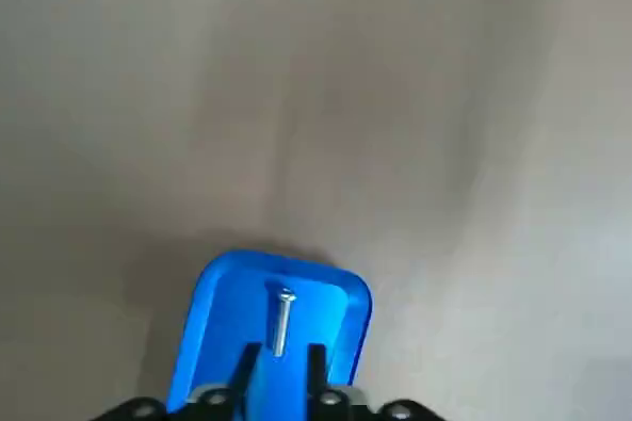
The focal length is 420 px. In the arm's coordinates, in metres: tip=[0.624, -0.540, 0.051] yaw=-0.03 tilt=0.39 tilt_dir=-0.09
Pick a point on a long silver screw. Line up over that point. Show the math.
Long silver screw: pixel (280, 319)
Going straight down, the gripper lands at: (264, 334)
Error right in the image ~ 0.007 m
Error up in the image ~ 0.007 m
Image right, in the arm's axes = (cos(yaw), sin(yaw)) = (cos(-0.03), sin(-0.03)) = (1.000, -0.030)
Image up, in the arm's axes = (-sin(yaw), cos(yaw)) = (0.030, 1.000)
Move = error right * image right + error up * image up = 0.007 * (1.000, -0.030) + 0.007 * (0.030, 1.000) = (0.007, 0.007) m
Goal = tip + move = (0.624, -0.540) + (0.007, 0.007) = (0.631, -0.533) m
Length of the move = sqrt(0.007**2 + 0.007**2) = 0.010 m
Lined up to begin with (within 0.02 m)? 0.010 < 0.02, so yes
